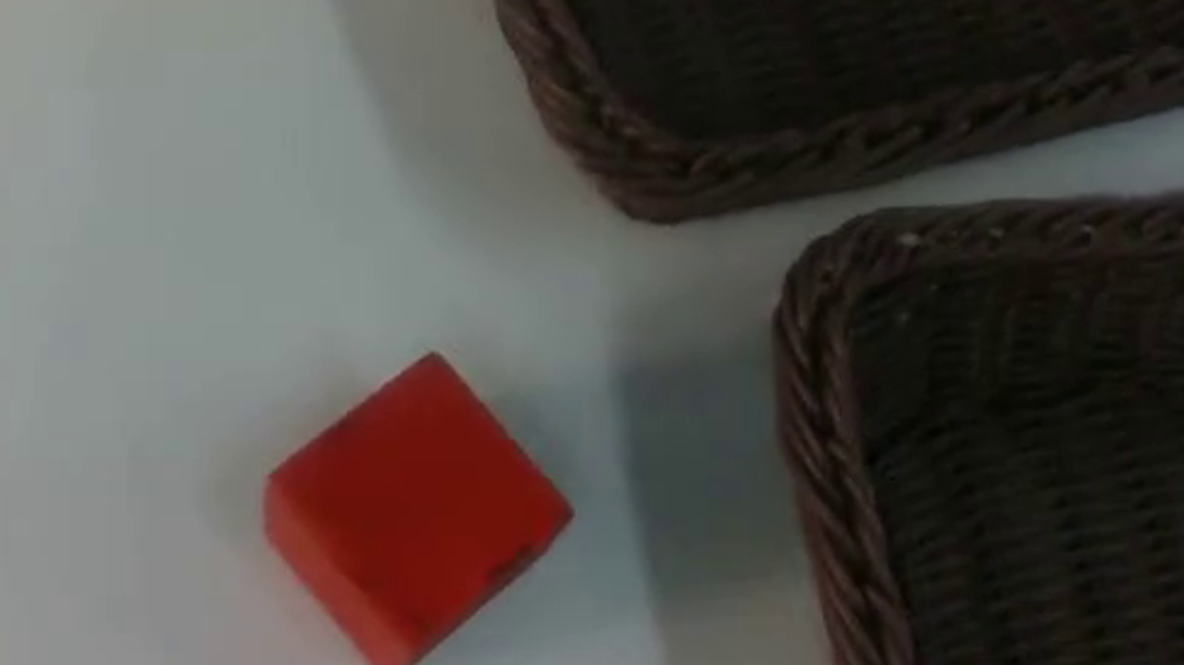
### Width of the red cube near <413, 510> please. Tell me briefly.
2.3 inches or so.

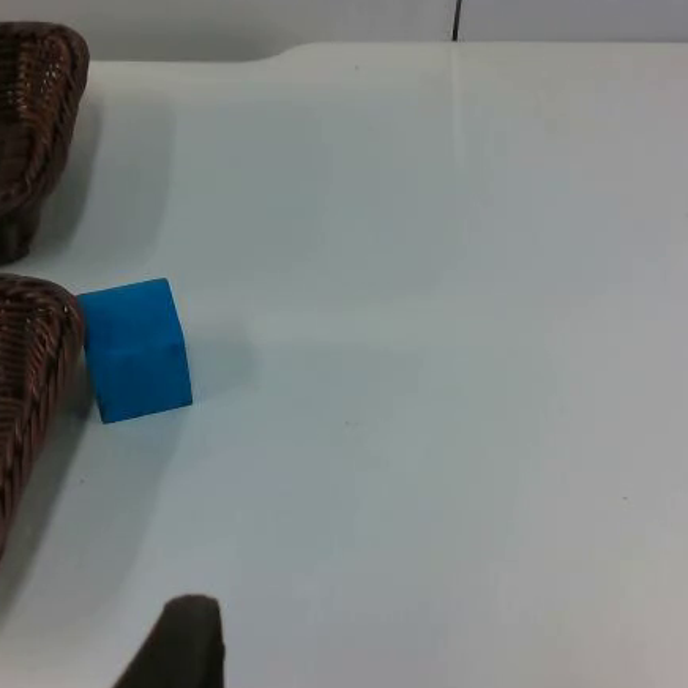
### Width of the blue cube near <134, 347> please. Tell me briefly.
1.9 inches or so.

